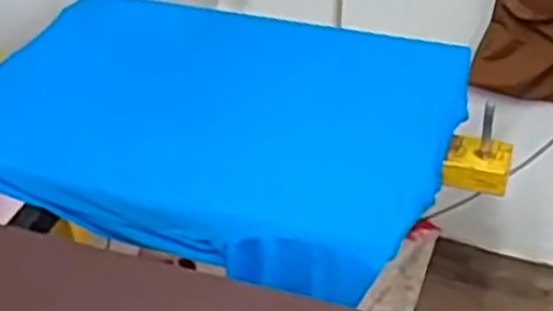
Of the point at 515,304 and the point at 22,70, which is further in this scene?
the point at 515,304

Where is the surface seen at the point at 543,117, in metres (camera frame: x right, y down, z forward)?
(0.548, -0.077, 1.659)

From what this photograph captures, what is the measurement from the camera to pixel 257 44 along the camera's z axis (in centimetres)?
120.3

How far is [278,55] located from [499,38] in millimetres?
532

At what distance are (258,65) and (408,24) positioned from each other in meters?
0.469

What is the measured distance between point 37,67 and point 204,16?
9.73 inches

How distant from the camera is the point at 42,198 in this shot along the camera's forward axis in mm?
1039

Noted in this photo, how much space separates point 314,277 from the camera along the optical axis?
3.026ft

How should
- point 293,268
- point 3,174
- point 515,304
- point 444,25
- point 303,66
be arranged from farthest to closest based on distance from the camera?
point 515,304, point 444,25, point 303,66, point 3,174, point 293,268

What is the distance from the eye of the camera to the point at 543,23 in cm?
145.9

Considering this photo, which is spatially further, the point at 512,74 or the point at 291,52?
the point at 512,74

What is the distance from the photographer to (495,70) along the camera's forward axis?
161.3cm

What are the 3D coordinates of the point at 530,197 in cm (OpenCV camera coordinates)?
(51.3, 8.5, 163.6)

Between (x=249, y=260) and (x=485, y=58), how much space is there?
2.705ft

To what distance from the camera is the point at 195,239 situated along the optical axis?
979 millimetres

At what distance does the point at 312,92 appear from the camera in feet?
3.830

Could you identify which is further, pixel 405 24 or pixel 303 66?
pixel 405 24

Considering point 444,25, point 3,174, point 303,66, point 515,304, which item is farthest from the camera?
point 515,304

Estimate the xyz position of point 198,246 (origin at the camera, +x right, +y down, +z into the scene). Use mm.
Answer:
(-90, 107, 985)

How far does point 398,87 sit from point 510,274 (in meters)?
0.909

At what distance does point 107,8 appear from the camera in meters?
1.268

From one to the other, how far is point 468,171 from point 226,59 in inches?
16.25

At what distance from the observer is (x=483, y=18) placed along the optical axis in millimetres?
1481
